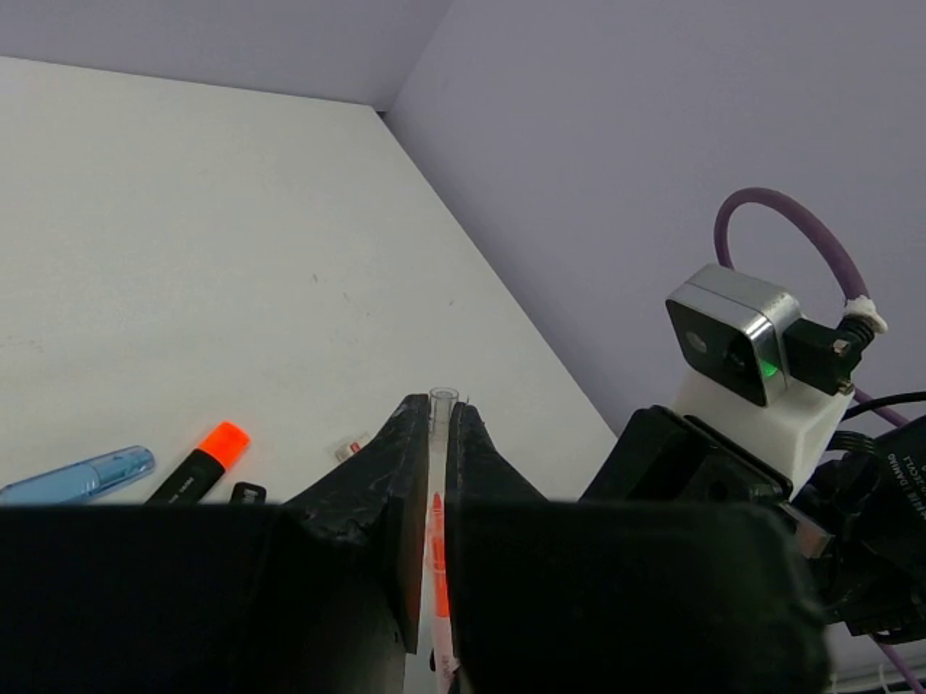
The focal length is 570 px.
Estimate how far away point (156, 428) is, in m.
0.409
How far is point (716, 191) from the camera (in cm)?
64.2
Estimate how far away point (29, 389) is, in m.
0.375
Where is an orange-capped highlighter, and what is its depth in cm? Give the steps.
Pixel: (223, 447)
Edge pixels: (186, 458), (213, 484)
Apparent size = sqrt((213 - 186)**2 + (484 - 458)**2) = 37 px
Real size ~ 2.6 cm
Distance from the camera = focal length * real size / apparent size = 570 * 2.6 / 37 = 40.1 cm
